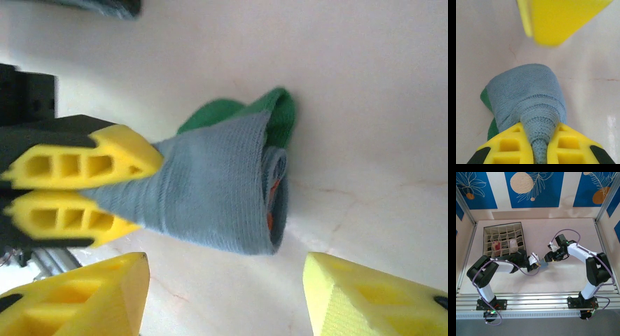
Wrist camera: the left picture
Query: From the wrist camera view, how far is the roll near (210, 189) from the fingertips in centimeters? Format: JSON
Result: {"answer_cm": 3.6}
